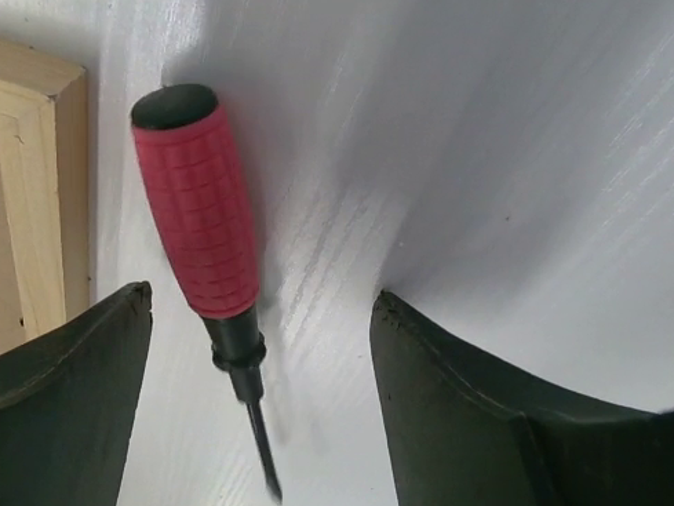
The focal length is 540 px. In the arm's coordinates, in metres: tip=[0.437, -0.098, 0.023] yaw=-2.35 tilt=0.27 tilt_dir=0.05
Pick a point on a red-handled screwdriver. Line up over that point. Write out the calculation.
Red-handled screwdriver: pixel (193, 179)
Where the gripper would land: (258, 299)
Error right in the image ≈ -0.012 m
Error up in the image ≈ 0.045 m
Image right, in the arm's axes = (cos(yaw), sin(yaw)) = (cos(-2.35), sin(-2.35)) = (-0.703, -0.711)
Image up, in the arm's axes = (-sin(yaw), cos(yaw)) = (0.711, -0.703)
Move = error right × image right + error up × image up = -0.012 × (-0.703, -0.711) + 0.045 × (0.711, -0.703) = (0.040, -0.023) m
Goal = tip + move = (0.437, -0.098) + (0.040, -0.023) = (0.477, -0.121) m
Distance to move = √(0.040² + (-0.023)²) = 0.046 m
Lined up before moving (within 0.02 m)? 0.046 ≥ 0.02, so no
